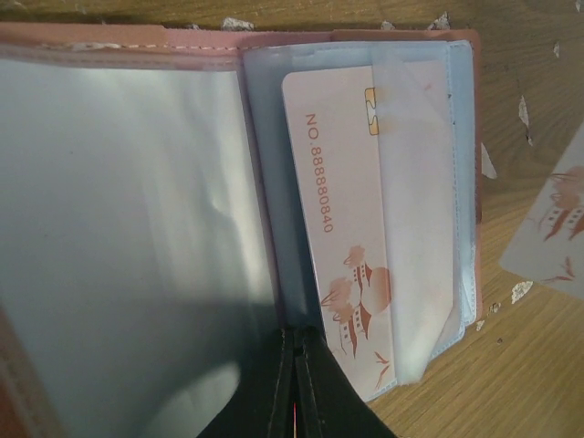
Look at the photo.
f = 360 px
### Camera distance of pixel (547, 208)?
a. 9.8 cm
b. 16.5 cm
a. 9.8 cm

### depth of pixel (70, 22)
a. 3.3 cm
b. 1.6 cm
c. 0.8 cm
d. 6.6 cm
d. 6.6 cm

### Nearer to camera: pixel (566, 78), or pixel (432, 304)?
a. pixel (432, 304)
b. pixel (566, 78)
a. pixel (432, 304)

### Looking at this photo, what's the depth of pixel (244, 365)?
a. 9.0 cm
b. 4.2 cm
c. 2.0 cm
a. 9.0 cm

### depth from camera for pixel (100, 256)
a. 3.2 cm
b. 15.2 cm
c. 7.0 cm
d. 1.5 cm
c. 7.0 cm

